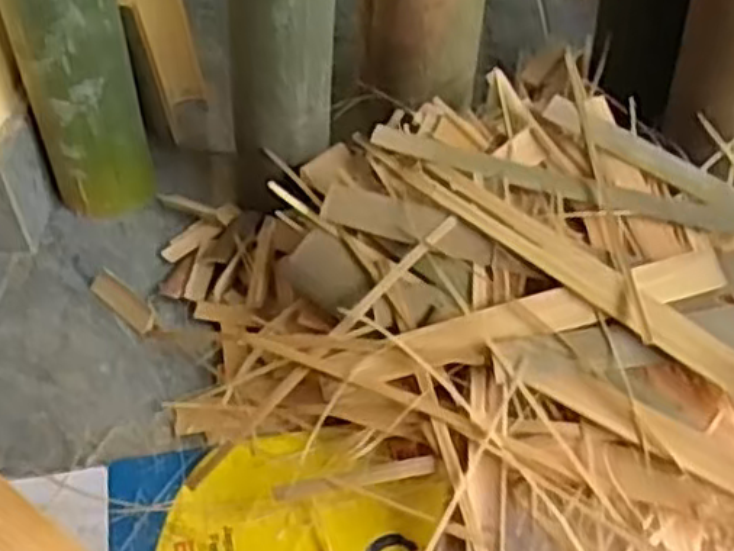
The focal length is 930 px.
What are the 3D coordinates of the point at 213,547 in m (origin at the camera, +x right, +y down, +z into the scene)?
(-0.102, 0.181, 0.617)

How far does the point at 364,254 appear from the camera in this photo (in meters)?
0.69

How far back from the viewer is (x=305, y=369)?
654 mm

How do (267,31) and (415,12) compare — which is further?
(415,12)

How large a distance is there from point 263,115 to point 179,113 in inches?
8.96

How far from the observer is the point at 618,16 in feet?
2.75

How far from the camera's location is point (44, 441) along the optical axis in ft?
2.23

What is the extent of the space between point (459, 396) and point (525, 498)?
0.08 meters

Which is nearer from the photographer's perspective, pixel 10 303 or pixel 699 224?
pixel 699 224

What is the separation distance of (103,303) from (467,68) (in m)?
0.37

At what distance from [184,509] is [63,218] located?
336 millimetres

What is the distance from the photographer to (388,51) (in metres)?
0.81

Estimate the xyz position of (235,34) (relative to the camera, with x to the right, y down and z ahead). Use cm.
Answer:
(-10.1, -18.5, 70.9)

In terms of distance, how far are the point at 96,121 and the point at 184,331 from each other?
0.644 ft

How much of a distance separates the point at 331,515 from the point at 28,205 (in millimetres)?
400

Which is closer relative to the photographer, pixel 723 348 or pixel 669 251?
pixel 723 348

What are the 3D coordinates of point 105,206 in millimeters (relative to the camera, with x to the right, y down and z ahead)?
(-241, -63, 843)

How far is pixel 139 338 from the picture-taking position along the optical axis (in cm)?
74.5

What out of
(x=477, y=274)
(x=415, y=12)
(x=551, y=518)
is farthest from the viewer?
(x=415, y=12)

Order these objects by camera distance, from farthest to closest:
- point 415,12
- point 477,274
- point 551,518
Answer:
point 415,12 > point 477,274 > point 551,518

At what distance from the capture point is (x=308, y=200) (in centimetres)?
71.6

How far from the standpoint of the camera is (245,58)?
28.29 inches

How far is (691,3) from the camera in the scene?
780mm
